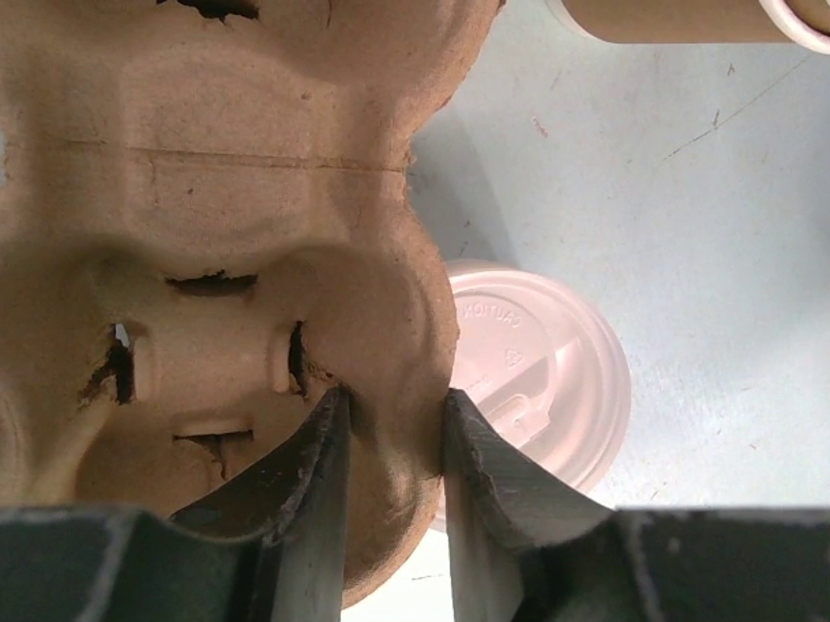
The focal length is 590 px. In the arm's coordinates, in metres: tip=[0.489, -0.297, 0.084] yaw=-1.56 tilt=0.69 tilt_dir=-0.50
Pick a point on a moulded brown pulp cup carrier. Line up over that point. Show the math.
Moulded brown pulp cup carrier: at (190, 272)
Going straight down, the gripper lands at: (397, 398)
Gap right in the image ~ -0.047 m
Gap up in the image ~ 0.036 m
Image right, in the arm's axes = (cos(yaw), sin(yaw)) = (cos(-1.56), sin(-1.56)) = (0.011, -1.000)
Image up, in the arm's axes = (-sin(yaw), cos(yaw)) = (1.000, 0.011)
Move = gap right * image right + gap up * image up = -0.047 * (0.011, -1.000) + 0.036 * (1.000, 0.011) = (0.035, 0.047) m
Goal = tip + move = (0.489, -0.297) + (0.035, 0.047) = (0.524, -0.250) m
Distance to move = sqrt(0.035**2 + 0.047**2) = 0.059 m
Lined up before the move (within 0.02 m)? 0.059 >= 0.02, so no
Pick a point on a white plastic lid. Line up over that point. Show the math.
White plastic lid: at (539, 366)
Going straight down, the gripper lands at: (397, 398)
Gap right in the image ~ 0.064 m
Gap up in the image ~ -0.011 m (measured in the arm's xy plane; from this camera angle, the point appears above the landing spot)
Image right, in the arm's axes = (cos(yaw), sin(yaw)) = (cos(-1.56), sin(-1.56)) = (0.011, -1.000)
Image up, in the arm's axes = (-sin(yaw), cos(yaw)) = (1.000, 0.011)
Move = gap right * image right + gap up * image up = 0.064 * (0.011, -1.000) + (-0.011) * (1.000, 0.011) = (-0.010, -0.064) m
Goal = tip + move = (0.489, -0.297) + (-0.010, -0.064) = (0.479, -0.361) m
Distance to move = sqrt((-0.010)**2 + (-0.064)**2) = 0.065 m
Lined up before the move (within 0.02 m)? 0.065 >= 0.02, so no
